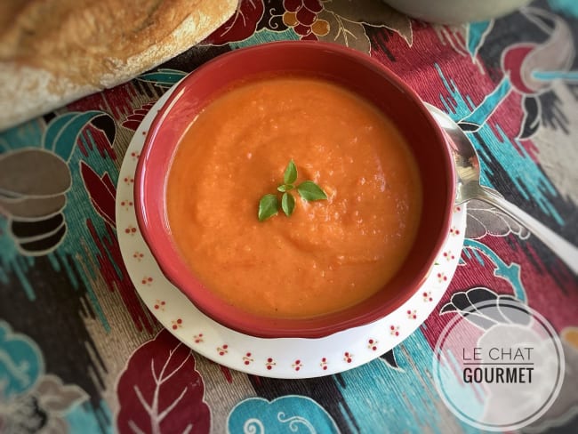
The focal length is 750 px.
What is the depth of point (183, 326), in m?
0.40
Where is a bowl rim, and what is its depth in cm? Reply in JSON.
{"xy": [288, 324], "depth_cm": 38.5}
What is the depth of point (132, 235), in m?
0.42
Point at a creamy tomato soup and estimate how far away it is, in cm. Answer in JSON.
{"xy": [314, 230], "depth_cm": 41.1}
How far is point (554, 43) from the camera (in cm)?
46.8
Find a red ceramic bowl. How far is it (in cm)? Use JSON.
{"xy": [345, 76], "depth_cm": 44.1}
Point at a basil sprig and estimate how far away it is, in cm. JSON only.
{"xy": [287, 196], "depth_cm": 40.8}
